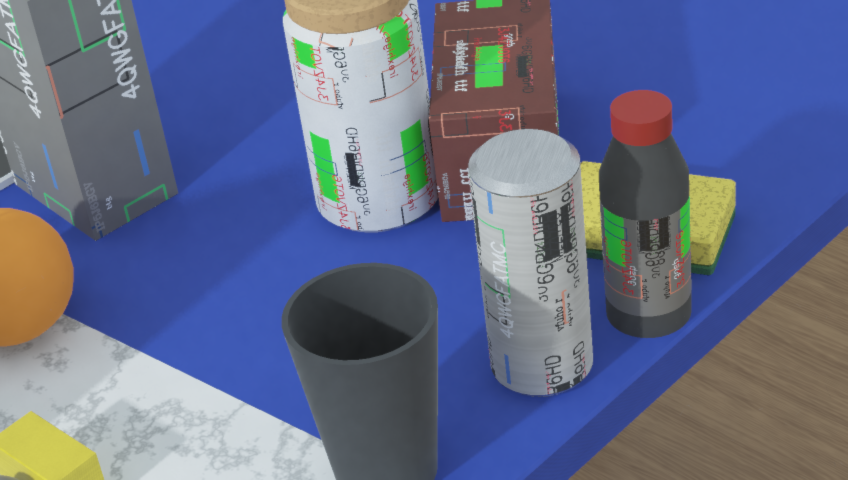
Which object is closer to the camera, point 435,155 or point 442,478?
point 442,478

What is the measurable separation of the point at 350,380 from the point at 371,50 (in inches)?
8.99

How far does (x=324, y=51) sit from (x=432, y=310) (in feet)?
0.67

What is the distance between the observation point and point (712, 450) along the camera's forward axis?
1798 millimetres

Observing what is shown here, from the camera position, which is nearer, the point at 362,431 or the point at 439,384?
the point at 362,431

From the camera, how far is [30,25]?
92.9cm

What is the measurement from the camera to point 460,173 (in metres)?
0.97

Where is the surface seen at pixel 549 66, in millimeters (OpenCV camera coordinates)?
(72, -100, 980)

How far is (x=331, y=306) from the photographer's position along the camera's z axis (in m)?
0.81

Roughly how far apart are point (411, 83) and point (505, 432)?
210mm

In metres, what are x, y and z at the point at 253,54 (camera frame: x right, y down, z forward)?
(-0.117, -0.127, 1.169)

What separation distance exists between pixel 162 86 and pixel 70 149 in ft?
0.60

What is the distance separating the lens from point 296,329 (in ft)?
2.59

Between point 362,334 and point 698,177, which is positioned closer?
point 362,334

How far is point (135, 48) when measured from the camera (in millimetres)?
979

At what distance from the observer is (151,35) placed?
120.6 centimetres

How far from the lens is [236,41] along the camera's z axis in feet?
3.89

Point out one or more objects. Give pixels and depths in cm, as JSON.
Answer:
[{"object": "can", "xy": [532, 260], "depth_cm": 80.8}, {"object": "box", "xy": [486, 85], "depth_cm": 97.2}]
